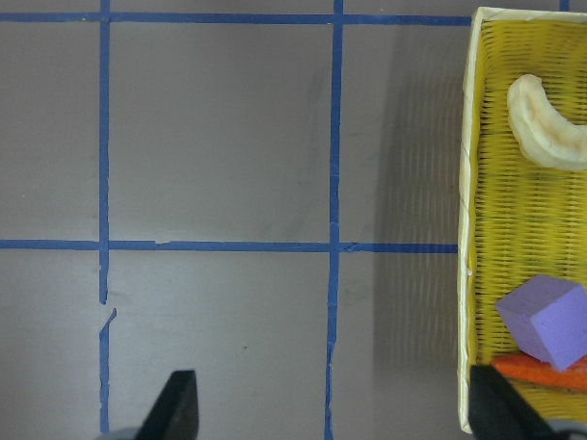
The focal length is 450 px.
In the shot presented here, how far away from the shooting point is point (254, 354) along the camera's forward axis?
0.479 metres

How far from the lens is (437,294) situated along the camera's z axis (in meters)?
0.474

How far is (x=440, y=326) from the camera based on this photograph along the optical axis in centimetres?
47.6

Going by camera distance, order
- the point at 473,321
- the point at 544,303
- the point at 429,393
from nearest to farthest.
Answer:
the point at 544,303 → the point at 473,321 → the point at 429,393

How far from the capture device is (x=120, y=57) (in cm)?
46.3

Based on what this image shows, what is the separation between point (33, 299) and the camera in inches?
18.84

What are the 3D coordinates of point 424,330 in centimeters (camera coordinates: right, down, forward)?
(14.0, 11.8, 47.6)

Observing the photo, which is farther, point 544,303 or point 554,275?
point 554,275

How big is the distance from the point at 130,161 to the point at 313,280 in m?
0.230

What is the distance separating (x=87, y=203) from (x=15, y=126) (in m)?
0.110

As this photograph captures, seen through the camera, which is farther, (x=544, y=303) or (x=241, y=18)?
(x=241, y=18)

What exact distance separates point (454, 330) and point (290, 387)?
18.5 centimetres

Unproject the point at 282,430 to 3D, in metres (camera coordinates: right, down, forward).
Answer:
(-0.011, 0.227, 0.483)

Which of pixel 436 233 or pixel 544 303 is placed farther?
pixel 436 233

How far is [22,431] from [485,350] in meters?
0.502

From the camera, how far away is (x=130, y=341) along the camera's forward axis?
0.480 m

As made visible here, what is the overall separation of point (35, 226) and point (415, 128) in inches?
16.30

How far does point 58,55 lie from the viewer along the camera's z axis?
0.464 metres

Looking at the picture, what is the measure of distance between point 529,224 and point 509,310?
97 mm

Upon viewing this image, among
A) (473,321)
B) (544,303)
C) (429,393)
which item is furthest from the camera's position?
(429,393)

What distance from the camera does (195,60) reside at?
0.463 m

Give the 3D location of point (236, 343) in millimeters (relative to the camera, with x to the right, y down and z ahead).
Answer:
(-61, 132, 479)

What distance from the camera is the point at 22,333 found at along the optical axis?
0.481m
